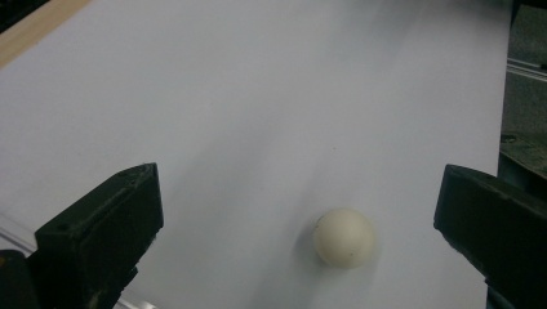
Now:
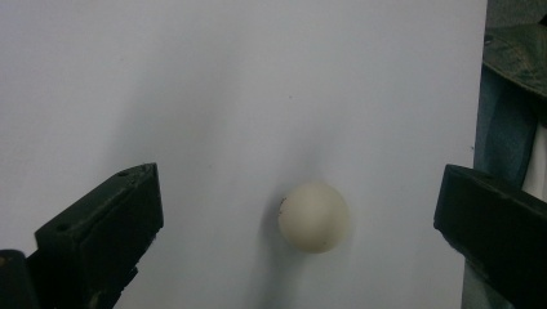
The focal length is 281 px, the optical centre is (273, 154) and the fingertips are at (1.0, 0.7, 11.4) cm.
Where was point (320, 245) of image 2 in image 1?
[348, 256]
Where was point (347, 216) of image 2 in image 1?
[373, 242]
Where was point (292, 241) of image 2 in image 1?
[323, 250]
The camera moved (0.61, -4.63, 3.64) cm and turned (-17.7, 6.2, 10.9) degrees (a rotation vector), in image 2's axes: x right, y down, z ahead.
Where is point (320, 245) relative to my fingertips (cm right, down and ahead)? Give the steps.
Same point in image 1: (348, 256)
Lens distortion: small
Without the rotation = (348, 256) rotated by (17.7, -6.2, -10.9) degrees = (322, 152)
Shift in y = 152 − 245 = -93 px
Pixels from centre = 152 − 154 = -2 px
Depth = (focal length × move down − pixels from centre × move ahead) ÷ shift = (281 × (-4.63) − (-2) × 3.64) ÷ (-93) = (-1301.03 − (-7.28)) ÷ (-93) = -1293.75 ÷ (-93) = 13.9 cm
Right of the camera = (x − centre x) × depth ÷ focal length = (320 − 273) × 13.9 ÷ 281 = 2.3 cm
Down from the camera = (y − centre y) × depth ÷ focal length = (245 − 154) × 13.9 ÷ 281 = 4.5 cm
Offset = (right, down, depth) − fingertips = (2.3, 4.5, 13.9) − (1.0, 0.7, 11.4) = (1.3, 3.8, 2.5) cm
Between the fingers? no
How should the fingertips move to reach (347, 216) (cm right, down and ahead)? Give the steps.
Same point in image 1: (373, 242)
Lens distortion: small
Without the rotation = (373, 242) rotated by (17.7, -6.2, -10.9) degrees = (343, 135)
Shift in y = 135 − 216 = -81 px
Pixels from centre = 135 − 154 = -19 px
Depth = (focal length × move down − pixels from centre × move ahead) ÷ shift = (281 × (-4.63) − (-19) × 3.64) ÷ (-81) = (-1301.03 − (-69.16)) ÷ (-81) = -1231.87 ÷ (-81) = 15.2 cm
Right of the camera = (x − centre x) × depth ÷ focal length = (347 − 273) × 15.2 ÷ 281 = 4.0 cm
Down from the camera = (y − centre y) × depth ÷ focal length = (216 − 154) × 15.2 ÷ 281 = 3.4 cm
Offset = (right, down, depth) − fingertips = (4.0, 3.4, 15.2) − (1.0, 0.7, 11.4) = (3.0, 2.7, 3.8) cm
Between the fingers? no
